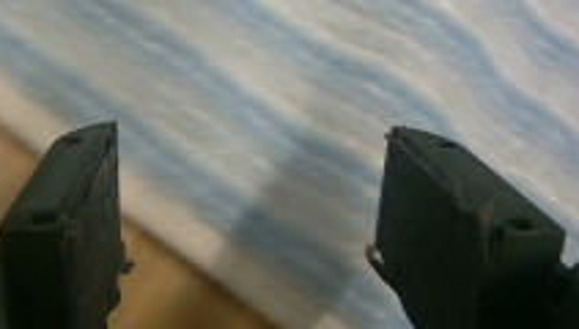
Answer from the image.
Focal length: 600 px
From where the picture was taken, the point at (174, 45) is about 13.0 cm away.
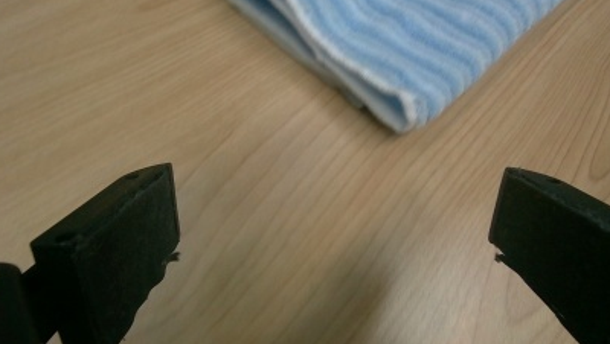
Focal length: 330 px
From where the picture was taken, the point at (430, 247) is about 13.6 cm away.
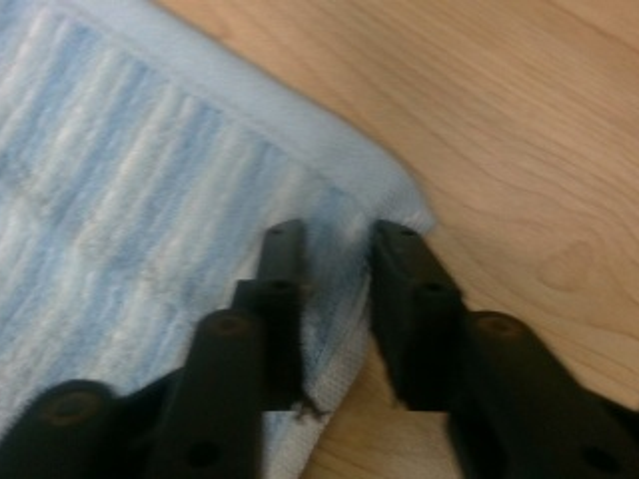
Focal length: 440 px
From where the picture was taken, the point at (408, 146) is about 11.3 cm away.
